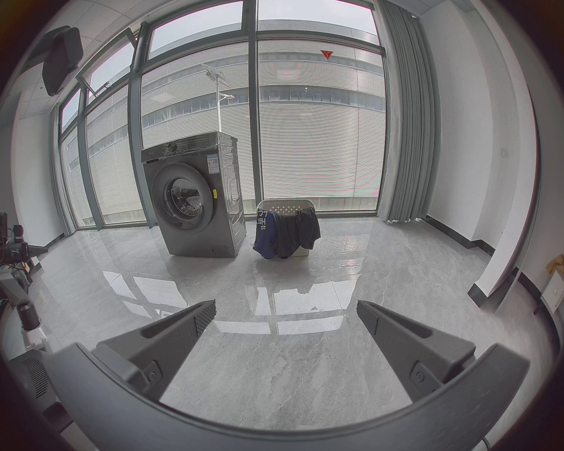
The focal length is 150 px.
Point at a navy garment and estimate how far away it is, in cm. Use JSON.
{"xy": [267, 220], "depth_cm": 92.1}
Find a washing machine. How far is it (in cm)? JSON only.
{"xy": [191, 174], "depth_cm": 79.8}
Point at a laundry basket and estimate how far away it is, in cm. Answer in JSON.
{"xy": [286, 207], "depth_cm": 117.8}
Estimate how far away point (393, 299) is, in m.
0.67
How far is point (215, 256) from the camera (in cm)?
106.8
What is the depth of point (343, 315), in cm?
64.0
